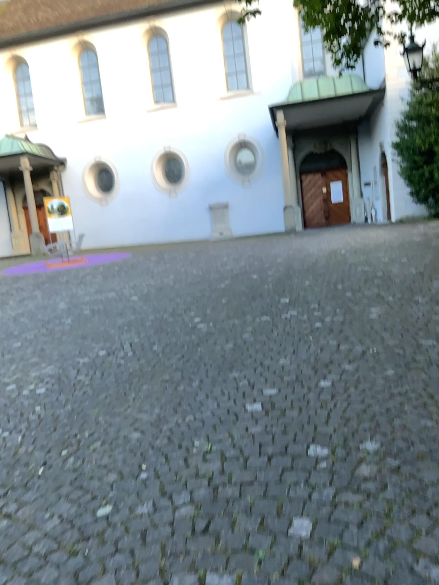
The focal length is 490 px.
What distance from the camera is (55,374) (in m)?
4.37

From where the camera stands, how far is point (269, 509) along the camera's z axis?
6.78 ft

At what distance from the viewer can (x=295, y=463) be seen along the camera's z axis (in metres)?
2.40

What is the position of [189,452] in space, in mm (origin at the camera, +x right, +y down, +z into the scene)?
(-156, 904, 2660)

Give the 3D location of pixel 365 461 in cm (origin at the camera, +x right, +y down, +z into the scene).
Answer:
(70, 83, 232)

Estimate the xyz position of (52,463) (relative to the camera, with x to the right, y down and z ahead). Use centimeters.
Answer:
(-93, 100, 274)

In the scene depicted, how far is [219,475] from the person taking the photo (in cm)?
239

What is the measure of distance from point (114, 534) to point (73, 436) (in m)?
1.13

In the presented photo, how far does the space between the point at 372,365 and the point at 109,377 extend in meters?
2.13

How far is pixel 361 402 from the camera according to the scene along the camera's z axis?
2969mm

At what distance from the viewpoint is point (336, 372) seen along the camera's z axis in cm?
355

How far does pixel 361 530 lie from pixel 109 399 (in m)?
2.20

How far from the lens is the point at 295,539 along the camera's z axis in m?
1.87

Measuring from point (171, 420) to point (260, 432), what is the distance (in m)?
0.63

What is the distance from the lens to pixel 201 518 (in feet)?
6.78

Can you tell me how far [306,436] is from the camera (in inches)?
104

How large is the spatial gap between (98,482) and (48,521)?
12.8 inches
